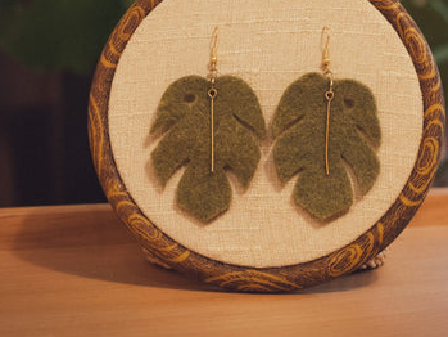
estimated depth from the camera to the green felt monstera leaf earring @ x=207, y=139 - 38.9 cm
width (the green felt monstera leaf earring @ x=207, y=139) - 4.7 cm
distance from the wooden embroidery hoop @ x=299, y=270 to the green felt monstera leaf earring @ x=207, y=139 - 6.8 cm
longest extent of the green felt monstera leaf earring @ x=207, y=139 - 8.2 cm
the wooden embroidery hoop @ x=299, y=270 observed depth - 37.7 cm
